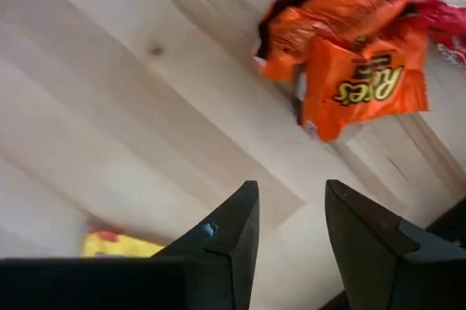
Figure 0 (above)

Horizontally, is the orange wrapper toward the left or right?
right
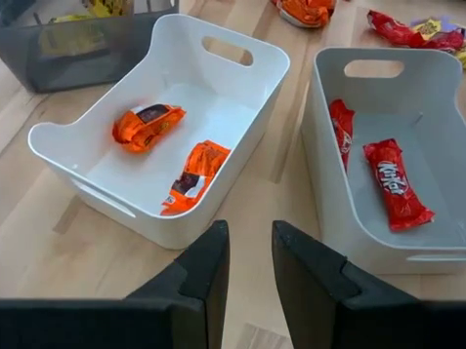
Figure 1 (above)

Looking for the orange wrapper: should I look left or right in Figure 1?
left
